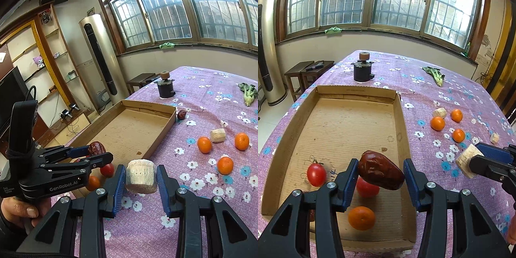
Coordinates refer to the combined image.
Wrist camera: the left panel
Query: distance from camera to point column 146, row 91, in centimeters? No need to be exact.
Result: 48 centimeters.
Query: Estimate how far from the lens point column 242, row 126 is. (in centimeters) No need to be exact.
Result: 21 centimeters.
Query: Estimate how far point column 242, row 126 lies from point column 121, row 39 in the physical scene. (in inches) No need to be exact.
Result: 88 inches.
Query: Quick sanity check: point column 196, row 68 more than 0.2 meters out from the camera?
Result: Yes.
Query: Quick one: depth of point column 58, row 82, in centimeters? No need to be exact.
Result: 163 centimeters.
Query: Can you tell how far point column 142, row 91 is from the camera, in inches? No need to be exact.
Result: 20 inches.
